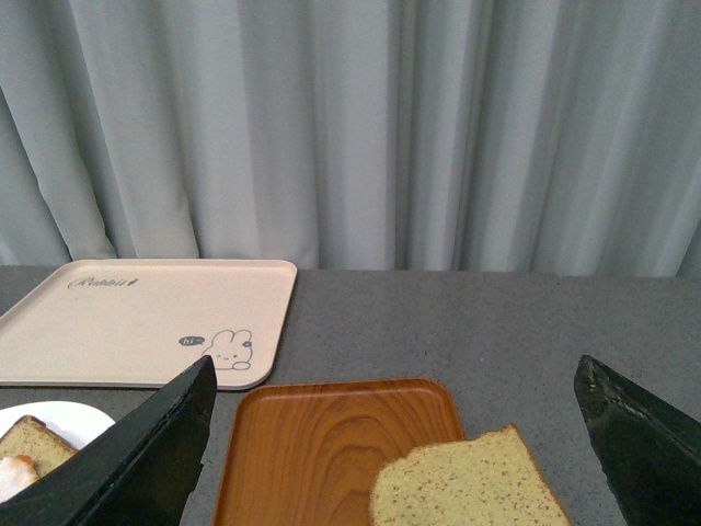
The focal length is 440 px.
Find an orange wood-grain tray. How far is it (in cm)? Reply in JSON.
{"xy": [317, 449], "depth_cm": 40.2}
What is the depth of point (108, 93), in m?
0.539
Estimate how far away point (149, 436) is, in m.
0.073
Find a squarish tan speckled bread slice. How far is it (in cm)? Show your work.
Position in the image: (467, 482)
Edges: (377, 475), (543, 475)
Apparent size = 543 - 377 = 166 px
Real size ≈ 13.3 cm
Distance from the camera = focal length · real size / apparent size = 440 · 13.3 / 166 = 35.3 cm
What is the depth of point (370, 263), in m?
0.693
